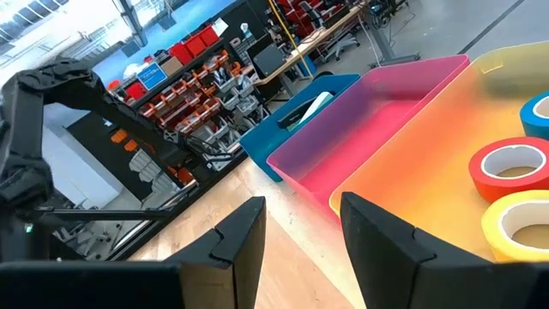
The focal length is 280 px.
To be level with the blue tape roll, the gripper must still advance 0.157 meters.
The end effector points straight at the blue tape roll after shifting 0.229 meters right and 0.005 meters up.
